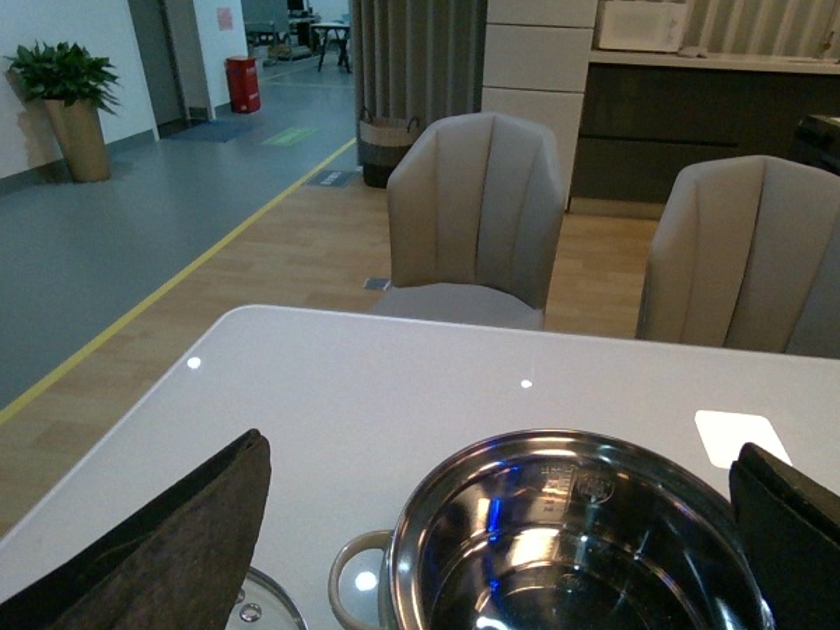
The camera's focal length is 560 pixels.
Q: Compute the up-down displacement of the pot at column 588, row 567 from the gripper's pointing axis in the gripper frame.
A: Down: 30.2 centimetres.
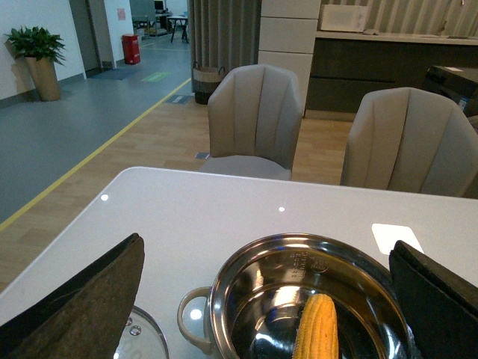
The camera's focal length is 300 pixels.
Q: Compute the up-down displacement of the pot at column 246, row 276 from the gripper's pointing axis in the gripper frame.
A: Down: 23.4 centimetres.
